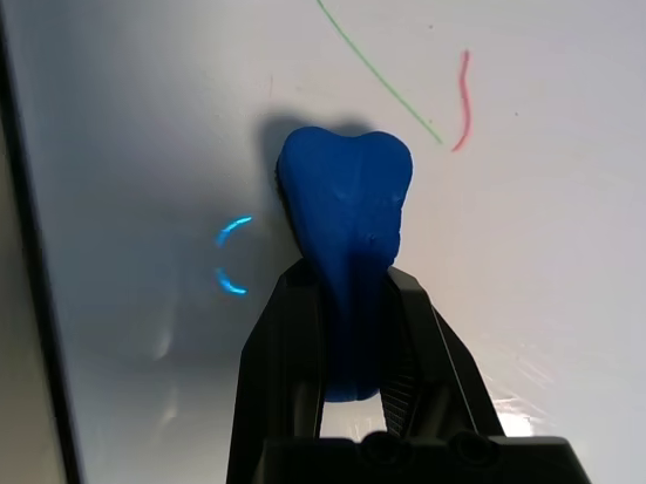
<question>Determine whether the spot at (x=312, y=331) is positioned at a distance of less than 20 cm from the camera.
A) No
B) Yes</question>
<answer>B</answer>
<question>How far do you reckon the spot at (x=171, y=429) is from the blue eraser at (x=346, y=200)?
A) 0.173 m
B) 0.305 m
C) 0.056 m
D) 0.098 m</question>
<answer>D</answer>
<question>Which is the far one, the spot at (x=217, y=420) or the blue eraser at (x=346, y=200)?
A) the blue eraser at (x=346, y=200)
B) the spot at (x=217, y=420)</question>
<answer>B</answer>
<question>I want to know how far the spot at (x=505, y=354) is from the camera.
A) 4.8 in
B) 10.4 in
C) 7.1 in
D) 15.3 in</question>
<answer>C</answer>
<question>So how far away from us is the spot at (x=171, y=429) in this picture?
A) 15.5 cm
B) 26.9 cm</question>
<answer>A</answer>
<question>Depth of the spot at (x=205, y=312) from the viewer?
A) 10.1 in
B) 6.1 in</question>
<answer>B</answer>
